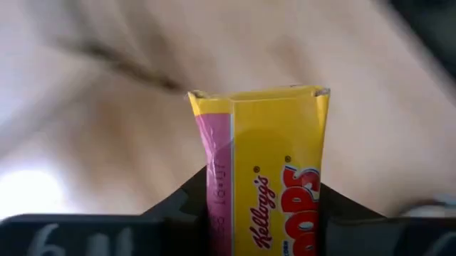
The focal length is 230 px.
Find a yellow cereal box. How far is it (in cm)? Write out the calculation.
Position in the image: (278, 171)
Endpoints: (206, 171), (320, 171)
Size in the image = 320 - 206 = 114 px
True size ≈ 3.2 cm
Distance from the camera = focal length * true size / size in the image = 230 * 3.2 / 114 = 6.5 cm
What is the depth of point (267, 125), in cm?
6.3
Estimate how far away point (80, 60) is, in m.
0.412
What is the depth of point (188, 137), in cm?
34.6
